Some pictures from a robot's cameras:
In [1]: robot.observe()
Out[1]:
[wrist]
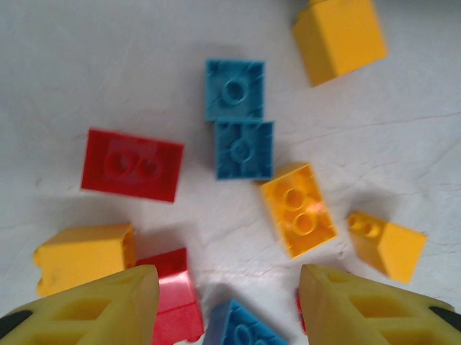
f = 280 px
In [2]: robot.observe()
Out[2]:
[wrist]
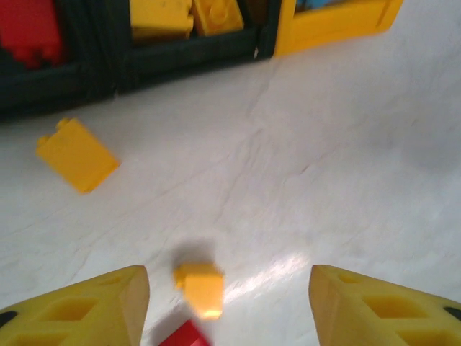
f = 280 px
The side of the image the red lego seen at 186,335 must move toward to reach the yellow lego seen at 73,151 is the left.
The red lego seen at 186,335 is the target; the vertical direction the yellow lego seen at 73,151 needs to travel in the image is down.
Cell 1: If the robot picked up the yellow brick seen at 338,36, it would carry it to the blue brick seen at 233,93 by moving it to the left in the frame.
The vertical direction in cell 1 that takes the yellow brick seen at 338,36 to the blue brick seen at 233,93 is down.
